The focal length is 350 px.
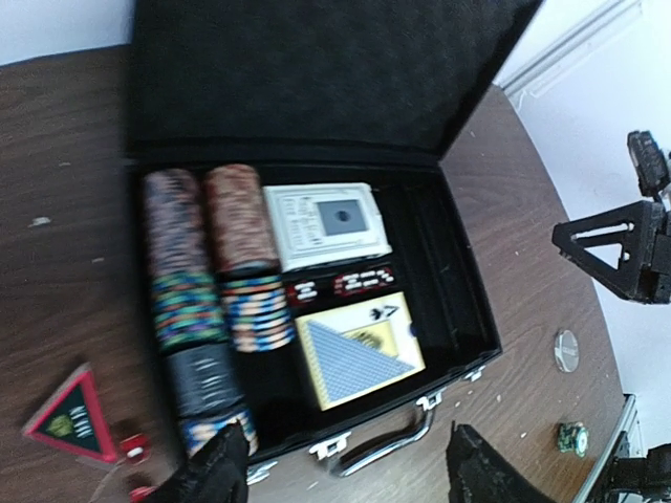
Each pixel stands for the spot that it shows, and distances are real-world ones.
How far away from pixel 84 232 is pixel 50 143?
85 millimetres

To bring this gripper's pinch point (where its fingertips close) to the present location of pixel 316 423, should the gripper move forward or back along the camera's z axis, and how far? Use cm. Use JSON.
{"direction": "forward", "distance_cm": 12.0}

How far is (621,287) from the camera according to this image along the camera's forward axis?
188 millimetres

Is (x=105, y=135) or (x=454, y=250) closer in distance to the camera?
(x=105, y=135)

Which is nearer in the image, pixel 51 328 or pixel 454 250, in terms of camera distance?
pixel 51 328

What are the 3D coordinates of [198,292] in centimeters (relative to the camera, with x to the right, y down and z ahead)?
(-8.2, 1.7, 18.7)

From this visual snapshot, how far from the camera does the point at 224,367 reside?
0.186 metres

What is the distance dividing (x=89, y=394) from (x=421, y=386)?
0.776ft

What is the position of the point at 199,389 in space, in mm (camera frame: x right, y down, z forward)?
(-79, 69, 173)

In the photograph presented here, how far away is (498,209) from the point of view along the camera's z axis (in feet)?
1.469

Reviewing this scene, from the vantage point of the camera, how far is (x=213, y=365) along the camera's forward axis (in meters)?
0.180

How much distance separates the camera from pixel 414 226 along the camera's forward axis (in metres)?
0.319

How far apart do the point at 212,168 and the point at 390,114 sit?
0.511ft

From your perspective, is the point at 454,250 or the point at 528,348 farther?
the point at 528,348

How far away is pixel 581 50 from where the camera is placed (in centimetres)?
47.8

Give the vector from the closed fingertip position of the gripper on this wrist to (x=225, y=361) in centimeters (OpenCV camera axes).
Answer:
(-6.9, 0.3, 9.5)

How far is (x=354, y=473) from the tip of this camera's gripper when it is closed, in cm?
18.4

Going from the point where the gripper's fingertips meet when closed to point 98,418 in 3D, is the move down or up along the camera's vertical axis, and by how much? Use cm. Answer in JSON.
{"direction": "down", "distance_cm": 4.3}

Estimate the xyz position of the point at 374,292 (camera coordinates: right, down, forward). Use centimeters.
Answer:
(2.4, 2.4, 27.8)

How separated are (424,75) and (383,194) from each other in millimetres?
119

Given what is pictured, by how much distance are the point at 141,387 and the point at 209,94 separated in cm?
19.2

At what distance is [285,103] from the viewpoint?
231 millimetres

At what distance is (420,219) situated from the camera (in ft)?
1.150

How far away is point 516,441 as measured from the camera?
0.336 metres

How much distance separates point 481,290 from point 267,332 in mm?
216

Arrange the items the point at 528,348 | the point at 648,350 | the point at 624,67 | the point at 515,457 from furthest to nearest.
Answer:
the point at 648,350, the point at 624,67, the point at 528,348, the point at 515,457

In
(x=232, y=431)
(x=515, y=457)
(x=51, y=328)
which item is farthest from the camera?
(x=515, y=457)
